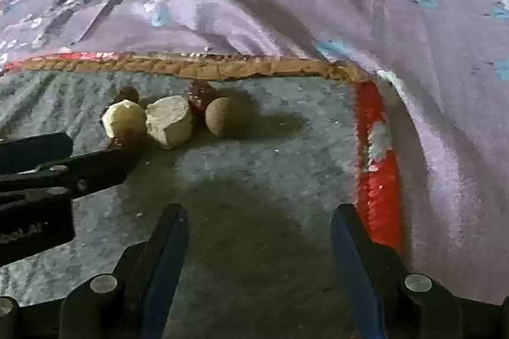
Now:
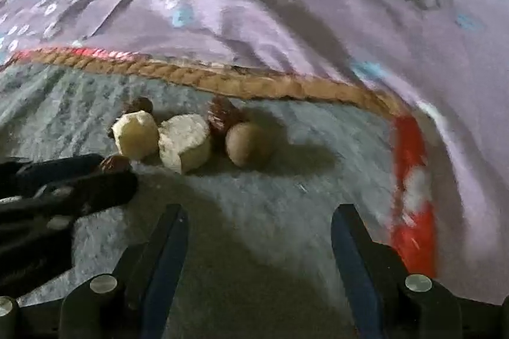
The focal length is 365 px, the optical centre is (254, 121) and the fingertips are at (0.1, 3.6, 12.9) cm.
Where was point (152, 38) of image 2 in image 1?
[134, 38]
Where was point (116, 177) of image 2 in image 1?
[109, 158]
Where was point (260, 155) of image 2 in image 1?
[237, 126]
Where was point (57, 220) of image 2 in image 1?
[53, 190]
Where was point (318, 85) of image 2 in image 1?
[285, 62]
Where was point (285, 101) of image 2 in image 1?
[257, 78]
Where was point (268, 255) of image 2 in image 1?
[248, 210]
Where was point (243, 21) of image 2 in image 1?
[217, 16]
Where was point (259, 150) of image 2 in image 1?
[235, 121]
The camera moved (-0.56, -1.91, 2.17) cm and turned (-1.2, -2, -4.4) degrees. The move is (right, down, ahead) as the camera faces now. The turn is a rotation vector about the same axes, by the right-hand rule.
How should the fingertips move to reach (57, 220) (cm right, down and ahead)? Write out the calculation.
Same point in image 1: (53, 190)
Lens distortion: too large to triangulate
Estimated depth ≈ 11.1 cm
Right of the camera ≈ -6.9 cm
Down from the camera ≈ 3.5 cm
From the fingertips = (right, down, depth) − fingertips = (-6.9, 3.5, 11.1) − (0.1, 3.6, 12.9) = (-7.0, -0.1, -1.8) cm
Between the fingers? no
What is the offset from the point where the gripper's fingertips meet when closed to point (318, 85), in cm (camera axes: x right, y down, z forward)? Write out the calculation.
Same point in image 1: (285, 62)
Lens distortion: small
With the camera's turn undone = (285, 62) rotated by (1.2, 2, 4.4) degrees = (303, 57)
Parallax in y = 57 − 85 = -28 px
Pixels from centre = 57 − 121 = -64 px
Depth = (focal length × move down − pixels from centre × move ahead) / parallax = (365 × (-1.91) − (-64) × 2.17) / (-28) = (-697.15 − (-138.88)) / (-28) = -558.27 / (-28) = 19.9 cm
Right of the camera = (x − centre x) × depth / focal length = (318 − 254) × 19.9 / 365 = 3.5 cm
Down from the camera = (y − centre y) × depth / focal length = (85 − 121) × 19.9 / 365 = -2.0 cm
From the fingertips = (right, down, depth) − fingertips = (3.5, -2.0, 19.9) − (0.1, 3.6, 12.9) = (3.4, -5.6, 7.0) cm
Between the fingers? no
